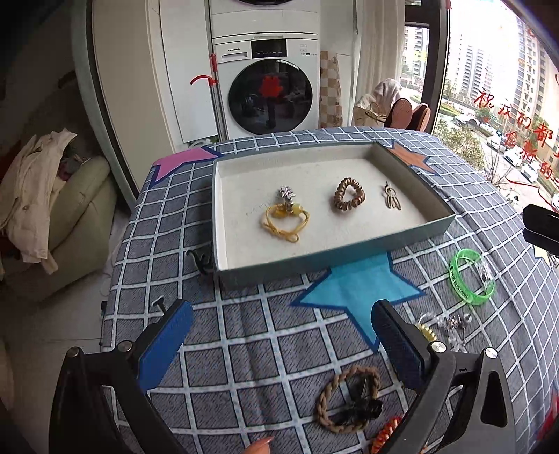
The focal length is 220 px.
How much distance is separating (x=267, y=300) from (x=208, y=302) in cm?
5.7

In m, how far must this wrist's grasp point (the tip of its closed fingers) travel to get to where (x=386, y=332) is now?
0.067

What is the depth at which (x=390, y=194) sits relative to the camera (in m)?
0.283

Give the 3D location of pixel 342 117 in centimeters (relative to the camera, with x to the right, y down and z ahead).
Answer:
(42.6, -86.1, 131.0)

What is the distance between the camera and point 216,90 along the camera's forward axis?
30.90 inches

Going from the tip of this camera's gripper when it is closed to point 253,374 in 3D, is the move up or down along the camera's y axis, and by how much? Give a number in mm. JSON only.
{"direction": "down", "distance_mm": 73}

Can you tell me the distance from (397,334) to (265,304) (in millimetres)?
130

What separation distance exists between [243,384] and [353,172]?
0.325 metres

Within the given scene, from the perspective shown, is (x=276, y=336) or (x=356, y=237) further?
(x=356, y=237)

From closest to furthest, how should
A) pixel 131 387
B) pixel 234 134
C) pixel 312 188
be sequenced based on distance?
pixel 131 387
pixel 312 188
pixel 234 134

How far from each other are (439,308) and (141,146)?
112.2 centimetres

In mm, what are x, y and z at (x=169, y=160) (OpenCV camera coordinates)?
(-244, -171, 400)

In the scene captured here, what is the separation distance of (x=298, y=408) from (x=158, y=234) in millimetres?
260

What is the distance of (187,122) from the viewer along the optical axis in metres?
1.032

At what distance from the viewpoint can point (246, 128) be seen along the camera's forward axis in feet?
3.762

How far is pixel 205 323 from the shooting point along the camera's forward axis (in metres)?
0.177

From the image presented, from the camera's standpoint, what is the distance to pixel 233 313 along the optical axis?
182mm

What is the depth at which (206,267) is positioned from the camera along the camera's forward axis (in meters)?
0.215

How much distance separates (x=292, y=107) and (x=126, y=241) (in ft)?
3.943

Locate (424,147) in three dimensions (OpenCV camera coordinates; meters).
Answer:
(0.368, -0.237, 0.431)

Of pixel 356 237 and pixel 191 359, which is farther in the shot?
pixel 356 237

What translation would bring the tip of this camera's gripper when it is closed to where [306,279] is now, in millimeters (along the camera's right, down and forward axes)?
(24, 4, 75)

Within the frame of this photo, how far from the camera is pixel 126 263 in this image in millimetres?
223

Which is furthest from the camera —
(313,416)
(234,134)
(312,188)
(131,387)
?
(234,134)

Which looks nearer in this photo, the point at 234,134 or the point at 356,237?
the point at 356,237

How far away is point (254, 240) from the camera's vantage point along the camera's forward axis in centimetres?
23.6

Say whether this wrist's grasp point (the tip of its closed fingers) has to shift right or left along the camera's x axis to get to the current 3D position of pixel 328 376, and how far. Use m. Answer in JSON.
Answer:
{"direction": "right", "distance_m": 0.037}
